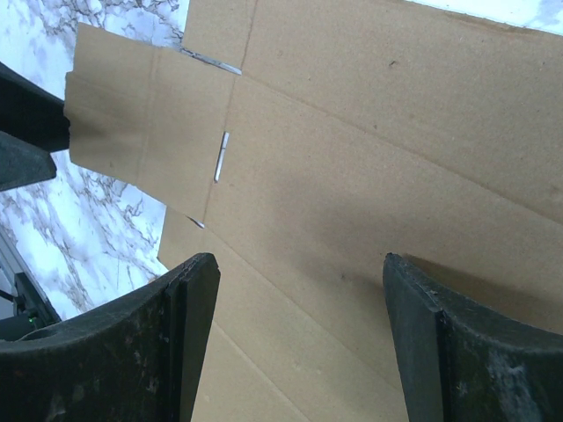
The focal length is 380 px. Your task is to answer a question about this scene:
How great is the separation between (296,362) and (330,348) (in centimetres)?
2.6

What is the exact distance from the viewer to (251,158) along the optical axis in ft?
0.653

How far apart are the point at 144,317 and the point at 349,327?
0.104 m

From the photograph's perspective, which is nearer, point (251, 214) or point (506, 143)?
point (506, 143)

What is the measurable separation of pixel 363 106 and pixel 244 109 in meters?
0.071

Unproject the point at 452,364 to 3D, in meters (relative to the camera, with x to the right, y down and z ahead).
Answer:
(0.034, 0.030, 0.072)

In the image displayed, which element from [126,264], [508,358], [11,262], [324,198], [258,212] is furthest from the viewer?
[11,262]

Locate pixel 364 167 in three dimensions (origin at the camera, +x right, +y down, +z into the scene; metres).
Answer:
(0.034, -0.018, 0.153)

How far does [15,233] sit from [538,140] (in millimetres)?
628

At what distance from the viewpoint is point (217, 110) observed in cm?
20.9

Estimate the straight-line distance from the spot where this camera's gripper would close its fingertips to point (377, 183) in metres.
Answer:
0.044

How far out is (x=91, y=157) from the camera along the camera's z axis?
26.0cm

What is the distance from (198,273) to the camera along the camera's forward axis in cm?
12.6

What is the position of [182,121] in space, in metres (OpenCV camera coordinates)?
(-0.057, -0.052, 0.228)

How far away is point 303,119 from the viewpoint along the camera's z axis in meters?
0.172

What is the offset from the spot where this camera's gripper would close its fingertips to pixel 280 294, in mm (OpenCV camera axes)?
(-8, 23, 48)

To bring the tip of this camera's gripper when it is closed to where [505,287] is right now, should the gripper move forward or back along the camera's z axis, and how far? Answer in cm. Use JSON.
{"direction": "back", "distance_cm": 2.8}

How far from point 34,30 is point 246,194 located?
13.64 inches

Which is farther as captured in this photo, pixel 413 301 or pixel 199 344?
pixel 199 344

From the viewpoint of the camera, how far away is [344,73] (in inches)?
6.02

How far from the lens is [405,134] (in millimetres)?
139

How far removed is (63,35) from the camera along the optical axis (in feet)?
1.160

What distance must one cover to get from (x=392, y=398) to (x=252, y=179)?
122 millimetres

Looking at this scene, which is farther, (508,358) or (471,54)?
(471,54)

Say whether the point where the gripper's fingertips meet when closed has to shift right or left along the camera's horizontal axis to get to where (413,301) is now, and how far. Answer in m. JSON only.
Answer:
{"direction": "right", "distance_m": 0.028}

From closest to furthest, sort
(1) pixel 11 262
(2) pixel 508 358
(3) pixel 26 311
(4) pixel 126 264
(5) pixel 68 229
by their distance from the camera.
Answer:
(2) pixel 508 358 → (4) pixel 126 264 → (5) pixel 68 229 → (3) pixel 26 311 → (1) pixel 11 262

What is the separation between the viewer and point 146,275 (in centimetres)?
29.8
